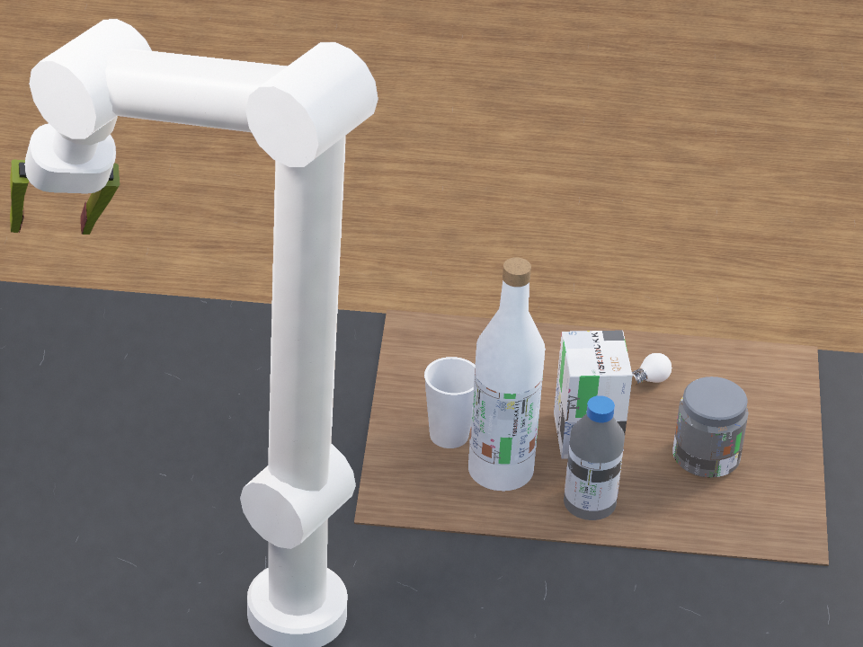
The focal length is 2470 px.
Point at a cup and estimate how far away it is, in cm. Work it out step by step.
Position in the image: (449, 400)
Opposite edges: (444, 446), (450, 357)
Apparent size = sqrt((450 - 444)**2 + (446 - 357)**2) = 89 px
Real size ~ 10.5 cm
Distance from the camera = focal length * real size / apparent size = 2470 * 10.5 / 89 = 291.4 cm
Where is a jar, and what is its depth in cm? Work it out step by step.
Position in the image: (710, 427)
Opposite edges: (702, 476), (719, 377)
Apparent size = sqrt((719 - 702)**2 + (476 - 377)**2) = 100 px
Real size ~ 11.6 cm
Distance from the camera = focal length * real size / apparent size = 2470 * 11.6 / 100 = 286.5 cm
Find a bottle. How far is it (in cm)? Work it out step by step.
Position in the image: (507, 388)
Opposite edges: (475, 371), (542, 376)
Apparent size = sqrt((542 - 475)**2 + (376 - 371)**2) = 67 px
Real size ~ 7.5 cm
Distance from the camera = focal length * real size / apparent size = 2470 * 7.5 / 67 = 276.5 cm
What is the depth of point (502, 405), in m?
2.74
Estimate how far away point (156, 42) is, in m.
4.86
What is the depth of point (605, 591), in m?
2.71
